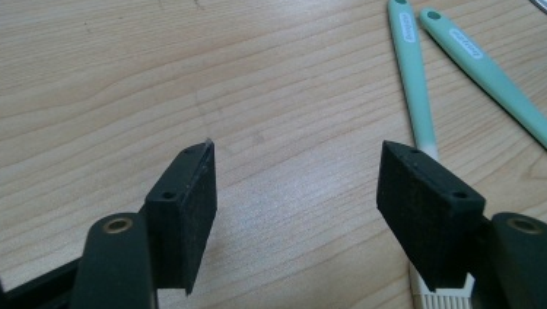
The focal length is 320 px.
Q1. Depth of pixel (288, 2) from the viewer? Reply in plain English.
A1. Looking through the camera, pixel (288, 2) is about 7.5 in away.

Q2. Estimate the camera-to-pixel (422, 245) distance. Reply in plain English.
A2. The camera is separated from pixel (422, 245) by 3.2 in.

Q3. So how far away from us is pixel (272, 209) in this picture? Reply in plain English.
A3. Pixel (272, 209) sits 5.4 in from the camera.

